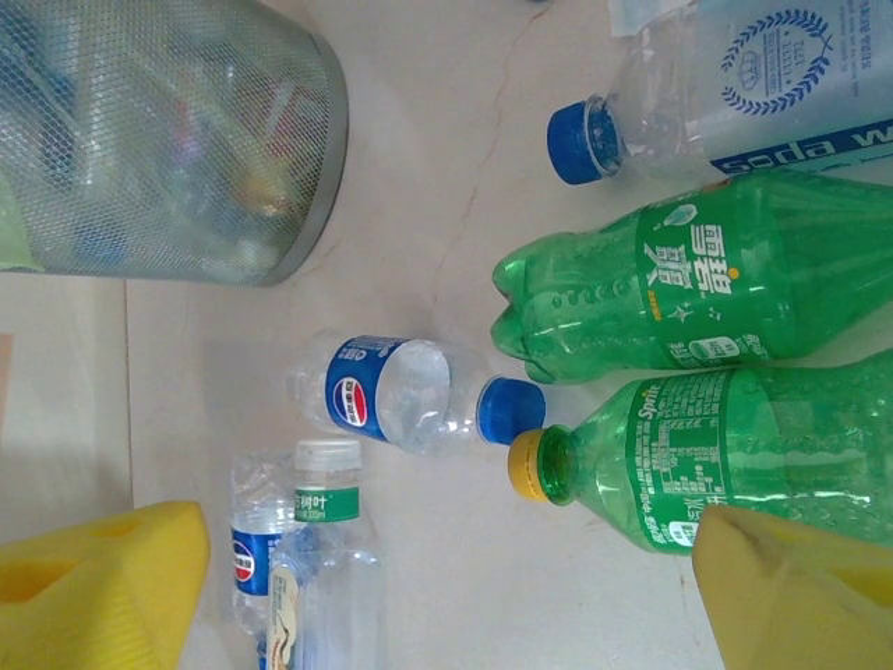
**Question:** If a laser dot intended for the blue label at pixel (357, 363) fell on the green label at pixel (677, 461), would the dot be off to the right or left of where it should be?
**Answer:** Right.

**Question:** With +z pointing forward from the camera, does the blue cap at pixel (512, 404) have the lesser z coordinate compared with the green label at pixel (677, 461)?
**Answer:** No.

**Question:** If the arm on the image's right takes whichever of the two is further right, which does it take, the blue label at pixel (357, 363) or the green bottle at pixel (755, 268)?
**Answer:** The green bottle.

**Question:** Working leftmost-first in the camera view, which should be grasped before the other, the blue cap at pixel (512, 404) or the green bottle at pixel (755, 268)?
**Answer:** The blue cap.

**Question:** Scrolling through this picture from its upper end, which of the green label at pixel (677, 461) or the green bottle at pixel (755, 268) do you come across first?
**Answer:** The green bottle.

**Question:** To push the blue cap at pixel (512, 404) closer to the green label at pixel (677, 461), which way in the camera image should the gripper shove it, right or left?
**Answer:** Right.

